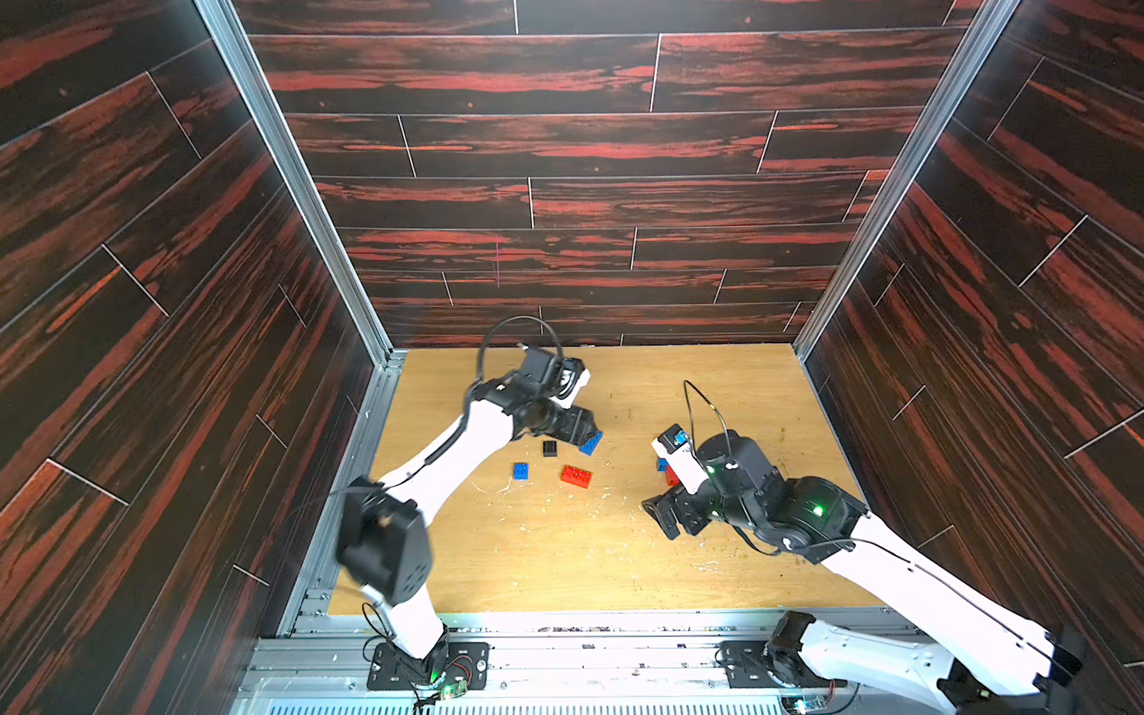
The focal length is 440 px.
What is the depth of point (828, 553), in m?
0.455
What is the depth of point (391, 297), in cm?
110.6
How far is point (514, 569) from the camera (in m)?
0.889
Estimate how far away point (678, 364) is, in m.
1.204
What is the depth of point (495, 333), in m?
0.748
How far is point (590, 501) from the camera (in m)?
0.954
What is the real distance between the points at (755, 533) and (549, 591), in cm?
48.0
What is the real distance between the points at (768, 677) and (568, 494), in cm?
48.4
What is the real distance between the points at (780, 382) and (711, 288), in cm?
33.4
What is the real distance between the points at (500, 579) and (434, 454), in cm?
45.0
